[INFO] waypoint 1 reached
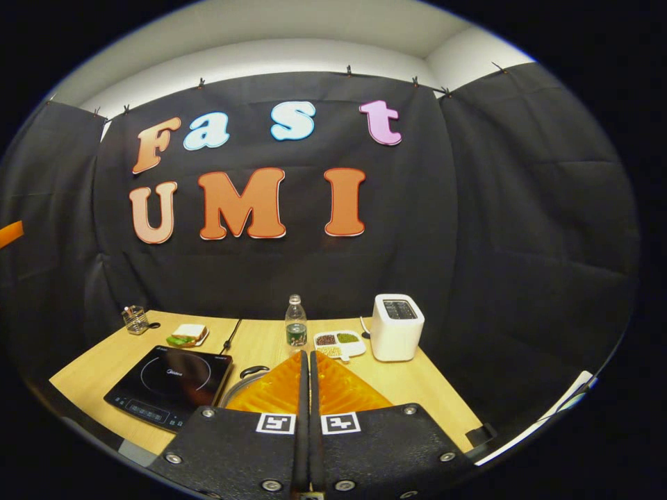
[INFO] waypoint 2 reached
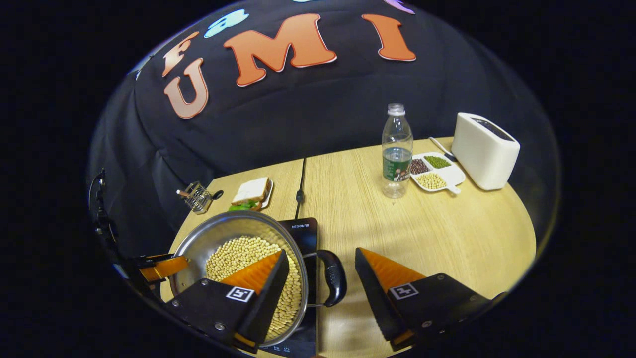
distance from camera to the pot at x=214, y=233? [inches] 9.4 inches
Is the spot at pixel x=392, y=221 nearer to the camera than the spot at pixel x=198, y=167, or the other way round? the spot at pixel x=392, y=221
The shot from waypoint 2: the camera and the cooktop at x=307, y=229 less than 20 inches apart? yes
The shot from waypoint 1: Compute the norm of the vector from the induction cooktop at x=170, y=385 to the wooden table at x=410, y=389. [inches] 23.1 inches
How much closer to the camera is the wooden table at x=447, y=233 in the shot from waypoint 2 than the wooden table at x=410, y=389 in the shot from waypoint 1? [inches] 8.4 inches
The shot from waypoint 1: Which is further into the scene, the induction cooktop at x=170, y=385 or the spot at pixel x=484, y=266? the spot at pixel x=484, y=266
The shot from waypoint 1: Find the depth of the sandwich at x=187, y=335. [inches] 22.4 inches
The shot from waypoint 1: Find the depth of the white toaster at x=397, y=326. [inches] 21.6 inches
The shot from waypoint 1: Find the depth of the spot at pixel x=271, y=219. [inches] 33.1 inches
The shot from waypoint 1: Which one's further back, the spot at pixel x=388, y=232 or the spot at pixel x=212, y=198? the spot at pixel x=388, y=232
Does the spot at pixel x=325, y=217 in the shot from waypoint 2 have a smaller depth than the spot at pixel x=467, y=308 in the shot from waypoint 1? yes
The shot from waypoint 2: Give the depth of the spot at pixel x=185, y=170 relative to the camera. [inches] 24.5 inches
